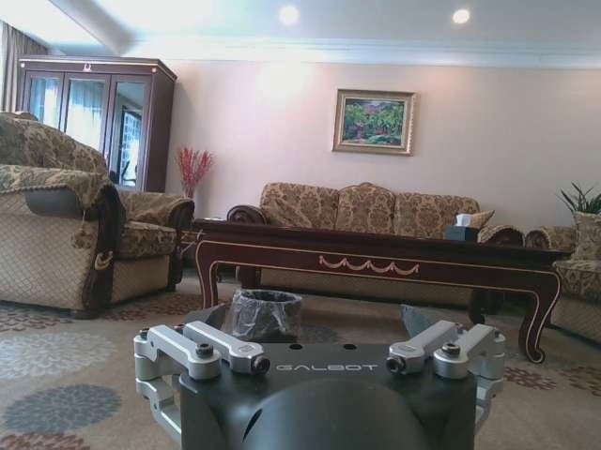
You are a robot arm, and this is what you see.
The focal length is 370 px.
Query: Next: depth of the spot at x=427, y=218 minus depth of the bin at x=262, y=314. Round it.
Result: The depth gap between the bin at x=262, y=314 and the farther spot at x=427, y=218 is 2.2 metres.
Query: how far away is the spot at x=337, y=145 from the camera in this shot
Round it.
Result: The spot at x=337, y=145 has a depth from the camera of 3.8 metres.
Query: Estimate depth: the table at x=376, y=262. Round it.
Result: The range from the camera to the table at x=376, y=262 is 1.7 metres.
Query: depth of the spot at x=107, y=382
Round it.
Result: The image puts the spot at x=107, y=382 at a depth of 1.1 metres.
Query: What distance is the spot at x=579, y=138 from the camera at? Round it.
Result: The spot at x=579, y=138 appears at a camera distance of 3.5 metres.
